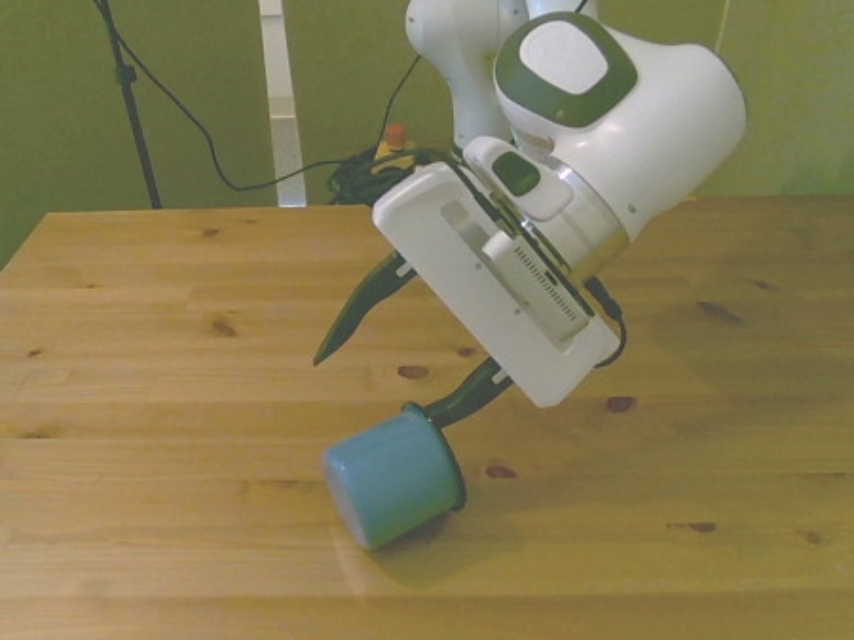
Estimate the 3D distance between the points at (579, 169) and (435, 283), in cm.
12.4
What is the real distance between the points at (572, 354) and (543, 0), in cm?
33.6
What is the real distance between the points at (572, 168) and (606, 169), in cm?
2.2
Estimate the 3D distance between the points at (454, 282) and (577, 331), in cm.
9.8
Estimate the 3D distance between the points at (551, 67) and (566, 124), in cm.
4.2
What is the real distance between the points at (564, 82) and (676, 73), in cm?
7.3
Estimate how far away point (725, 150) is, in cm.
50.7
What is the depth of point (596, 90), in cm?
50.7
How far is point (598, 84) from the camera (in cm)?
50.7
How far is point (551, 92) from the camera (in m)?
0.52
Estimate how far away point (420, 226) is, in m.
0.51
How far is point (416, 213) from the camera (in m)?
0.51
